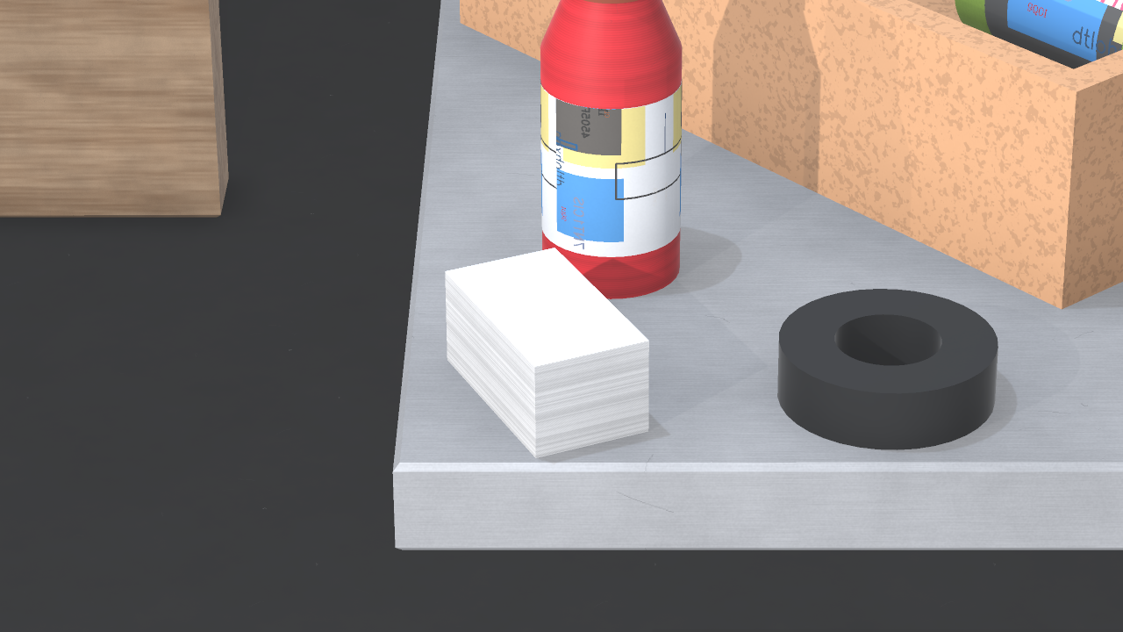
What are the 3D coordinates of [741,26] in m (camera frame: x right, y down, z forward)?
(0.061, -0.097, 1.198)

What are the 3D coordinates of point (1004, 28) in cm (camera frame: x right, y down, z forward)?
(15.8, -10.2, 126.8)

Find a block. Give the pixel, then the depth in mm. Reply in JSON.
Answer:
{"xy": [547, 352], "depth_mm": 1035}

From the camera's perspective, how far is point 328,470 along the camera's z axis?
2.67 meters

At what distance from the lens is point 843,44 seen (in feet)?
3.81

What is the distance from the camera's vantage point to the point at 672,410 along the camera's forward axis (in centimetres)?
106.7

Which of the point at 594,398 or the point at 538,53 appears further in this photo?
the point at 538,53

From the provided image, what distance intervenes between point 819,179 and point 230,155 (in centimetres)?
200.2

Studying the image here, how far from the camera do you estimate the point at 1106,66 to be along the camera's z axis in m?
1.10

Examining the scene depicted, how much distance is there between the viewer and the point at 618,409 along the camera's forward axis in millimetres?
1047

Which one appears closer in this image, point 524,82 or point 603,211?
point 603,211

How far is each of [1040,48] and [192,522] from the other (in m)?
1.44

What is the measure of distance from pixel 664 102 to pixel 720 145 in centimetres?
12.5

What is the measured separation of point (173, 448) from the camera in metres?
2.70

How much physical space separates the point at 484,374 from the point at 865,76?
179mm

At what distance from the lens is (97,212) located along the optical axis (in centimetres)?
304.4

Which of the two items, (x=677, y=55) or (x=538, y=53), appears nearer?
(x=677, y=55)

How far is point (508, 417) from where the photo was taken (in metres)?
1.06
